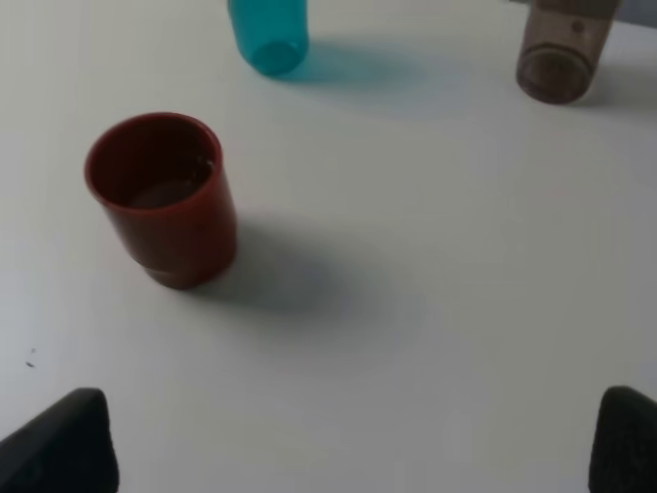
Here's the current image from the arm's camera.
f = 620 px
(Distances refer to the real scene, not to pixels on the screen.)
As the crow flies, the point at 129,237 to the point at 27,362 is 10.5 centimetres.
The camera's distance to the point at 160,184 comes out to 41.7 centimetres.
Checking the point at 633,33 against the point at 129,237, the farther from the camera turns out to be the point at 633,33.
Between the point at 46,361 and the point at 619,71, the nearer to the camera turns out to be the point at 46,361.
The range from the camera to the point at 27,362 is 38.9 centimetres.
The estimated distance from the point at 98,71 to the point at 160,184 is 18.6 centimetres.
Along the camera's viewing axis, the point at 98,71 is 54.1 centimetres out.
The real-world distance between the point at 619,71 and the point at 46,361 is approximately 50.7 centimetres.
